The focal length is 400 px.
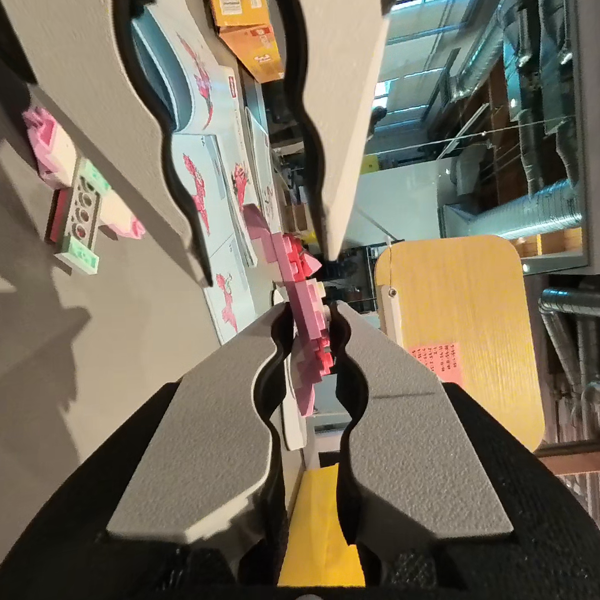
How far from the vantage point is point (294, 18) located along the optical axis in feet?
0.32

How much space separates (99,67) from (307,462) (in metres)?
0.64

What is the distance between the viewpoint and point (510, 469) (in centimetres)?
7.0

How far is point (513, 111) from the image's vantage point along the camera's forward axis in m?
4.40

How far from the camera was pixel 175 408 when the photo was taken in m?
0.09

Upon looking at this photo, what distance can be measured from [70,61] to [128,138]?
0.054 feet

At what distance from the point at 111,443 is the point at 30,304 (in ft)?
0.32

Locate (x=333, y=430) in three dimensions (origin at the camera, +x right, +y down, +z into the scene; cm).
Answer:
(37.0, 143.8, 417.2)

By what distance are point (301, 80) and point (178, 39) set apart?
23.4 cm

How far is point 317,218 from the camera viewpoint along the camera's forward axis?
0.12 meters

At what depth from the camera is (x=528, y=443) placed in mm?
576

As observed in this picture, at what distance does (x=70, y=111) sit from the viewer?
0.10 metres

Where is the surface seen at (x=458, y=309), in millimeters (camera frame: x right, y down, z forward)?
(238, 20, 593)

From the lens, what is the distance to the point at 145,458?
75mm

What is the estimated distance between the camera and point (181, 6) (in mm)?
349

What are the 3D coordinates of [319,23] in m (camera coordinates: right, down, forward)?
(0.005, -0.059, 0.095)
